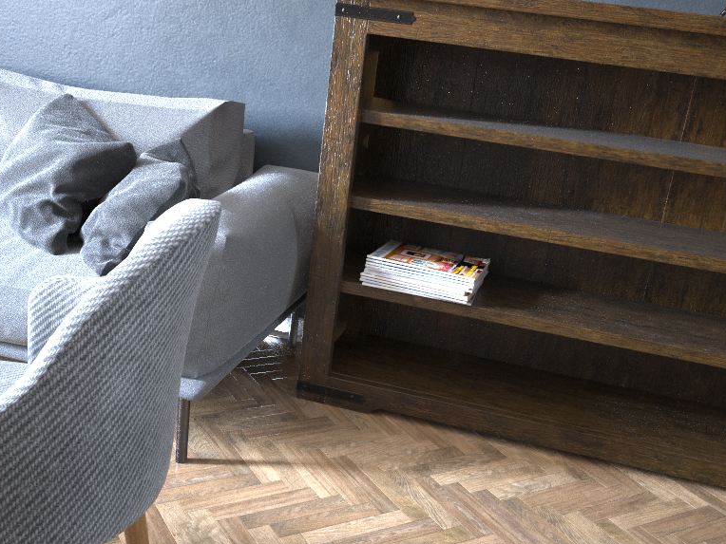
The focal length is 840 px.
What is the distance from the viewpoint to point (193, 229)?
3.65 feet

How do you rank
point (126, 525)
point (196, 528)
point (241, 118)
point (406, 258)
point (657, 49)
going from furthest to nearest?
1. point (241, 118)
2. point (406, 258)
3. point (657, 49)
4. point (196, 528)
5. point (126, 525)

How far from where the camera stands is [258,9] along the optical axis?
261 centimetres

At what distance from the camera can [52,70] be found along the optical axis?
2844mm

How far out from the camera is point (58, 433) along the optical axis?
1.03 metres

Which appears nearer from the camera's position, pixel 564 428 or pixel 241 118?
pixel 564 428

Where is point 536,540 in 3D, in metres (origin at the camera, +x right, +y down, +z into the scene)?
(0.39, 0.61, 1.91)

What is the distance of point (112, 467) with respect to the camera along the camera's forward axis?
3.69 feet

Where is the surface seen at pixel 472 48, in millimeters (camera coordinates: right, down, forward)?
(315, -641, 2434)

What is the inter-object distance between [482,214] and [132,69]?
1.30 metres

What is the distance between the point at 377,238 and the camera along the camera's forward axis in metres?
2.66

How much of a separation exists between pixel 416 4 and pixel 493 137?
378 mm

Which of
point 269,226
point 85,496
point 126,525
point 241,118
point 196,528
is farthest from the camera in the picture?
point 241,118

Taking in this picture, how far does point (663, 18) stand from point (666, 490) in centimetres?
118

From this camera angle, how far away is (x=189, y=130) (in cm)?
240

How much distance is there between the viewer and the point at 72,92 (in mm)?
2557

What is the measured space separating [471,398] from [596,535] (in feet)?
1.80

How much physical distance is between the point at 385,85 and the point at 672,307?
107cm

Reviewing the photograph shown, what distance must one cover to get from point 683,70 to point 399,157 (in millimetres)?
886

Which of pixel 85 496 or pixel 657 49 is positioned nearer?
pixel 85 496

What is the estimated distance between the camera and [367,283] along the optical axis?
7.65 ft

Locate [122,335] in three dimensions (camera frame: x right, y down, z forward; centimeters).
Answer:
(-30, 8, 105)

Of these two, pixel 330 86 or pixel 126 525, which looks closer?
pixel 126 525
